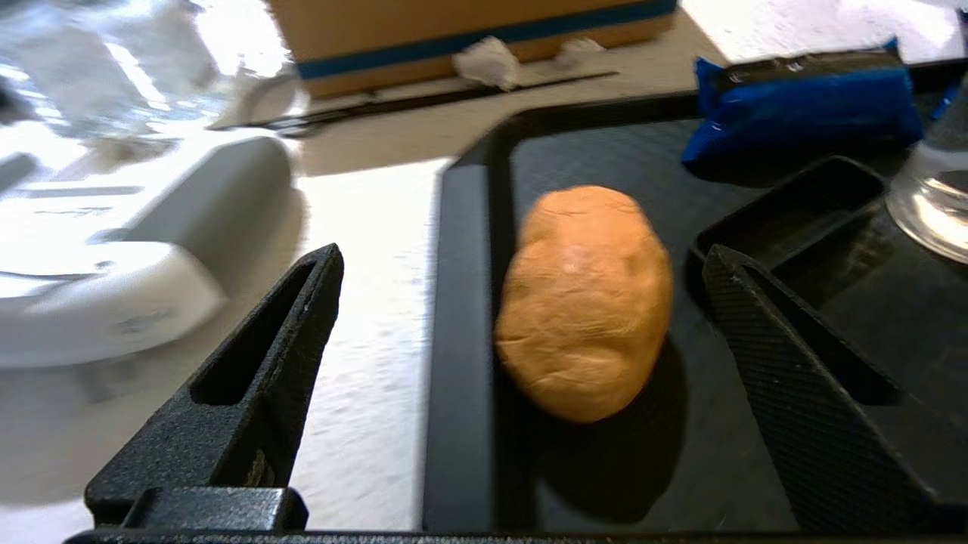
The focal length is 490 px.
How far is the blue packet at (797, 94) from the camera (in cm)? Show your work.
Physical size ≈ 4.5 cm
Opposite edges: (794, 57), (802, 146)
Size in pixels = √((802 − 794)² + (146 − 57)²) = 89 px
Distance = focal length × physical size ÷ size in pixels = 490 × 4.5 ÷ 89 = 24.8 cm
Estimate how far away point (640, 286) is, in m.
0.16
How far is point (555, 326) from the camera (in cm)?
16.1
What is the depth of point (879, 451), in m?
0.07
